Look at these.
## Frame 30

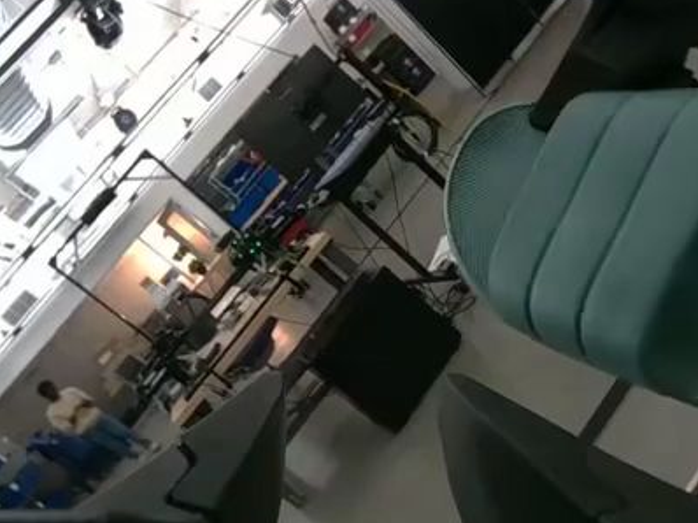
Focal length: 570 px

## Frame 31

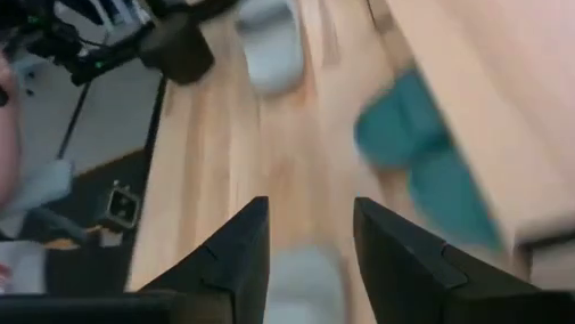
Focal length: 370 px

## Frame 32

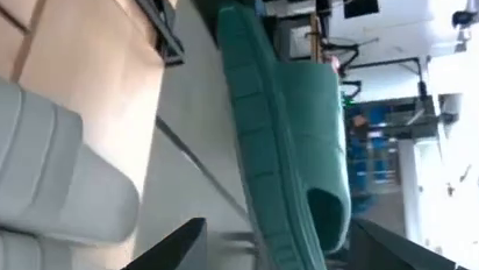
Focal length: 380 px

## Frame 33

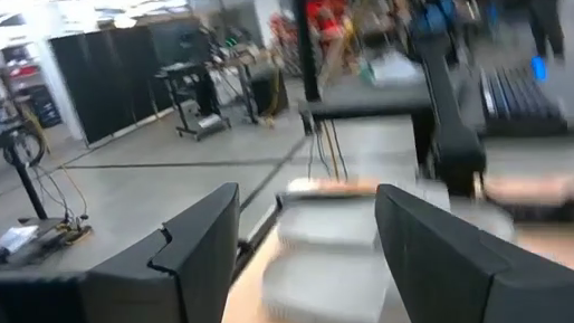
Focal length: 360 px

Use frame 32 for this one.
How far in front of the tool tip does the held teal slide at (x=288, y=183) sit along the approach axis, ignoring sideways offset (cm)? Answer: 6.1 cm
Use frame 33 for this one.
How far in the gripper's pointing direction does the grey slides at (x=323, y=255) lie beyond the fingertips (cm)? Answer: 22.5 cm
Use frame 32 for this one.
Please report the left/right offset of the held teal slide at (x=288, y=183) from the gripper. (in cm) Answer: Right: 0.6 cm
